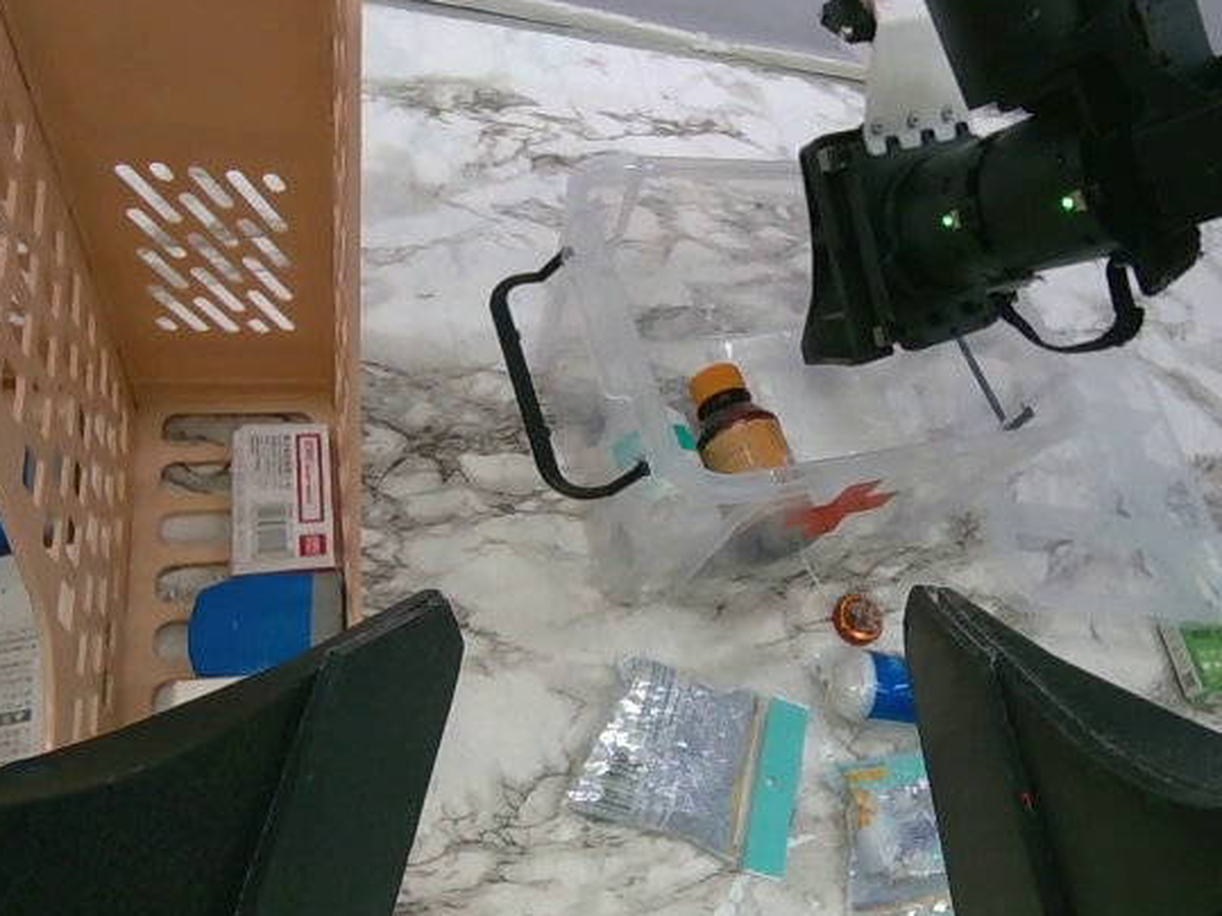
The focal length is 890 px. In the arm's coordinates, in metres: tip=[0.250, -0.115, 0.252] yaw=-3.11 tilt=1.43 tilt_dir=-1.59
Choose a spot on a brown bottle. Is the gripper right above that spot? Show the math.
Brown bottle: pixel (742, 438)
Where the gripper would land: (496, 850)
Offset right in the picture ≈ 0.089 m
Offset up in the picture ≈ 0.184 m
Picture right, in the arm's axes = (cos(yaw), sin(yaw)) = (cos(-3.11), sin(-3.11)) = (-1.000, -0.032)
Picture up, in the arm's axes = (-sin(yaw), cos(yaw)) = (0.032, -1.000)
Move = offset right * picture right + offset up * picture up = 0.089 * (-1.000, -0.032) + 0.184 * (0.032, -1.000) = (-0.083, -0.187) m
Goal = tip + move = (0.250, -0.115) + (-0.083, -0.187) = (0.167, -0.302) m
Length of the move = sqrt((-0.083)^2 + (-0.187)^2) = 0.205 m
Lined up (within 0.02 m)? 0.205 >= 0.02, so no
